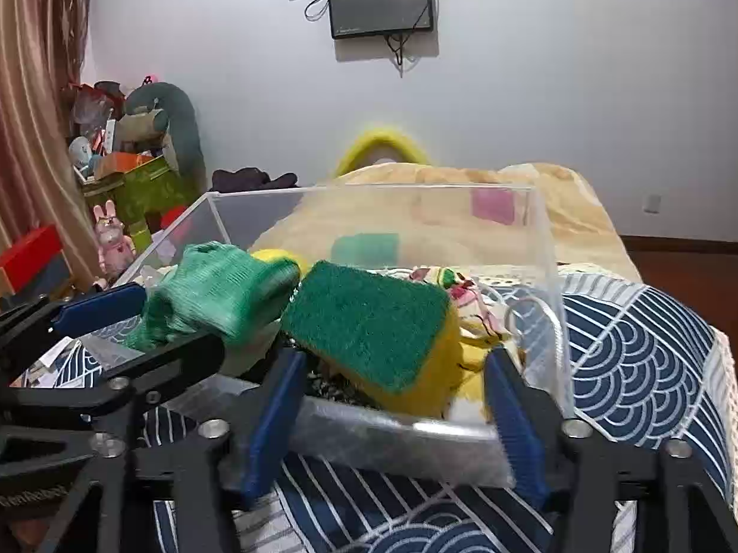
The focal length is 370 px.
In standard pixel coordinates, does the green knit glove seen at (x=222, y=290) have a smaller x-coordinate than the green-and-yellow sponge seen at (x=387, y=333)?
yes

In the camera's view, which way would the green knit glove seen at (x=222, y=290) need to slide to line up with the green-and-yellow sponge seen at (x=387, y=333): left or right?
right

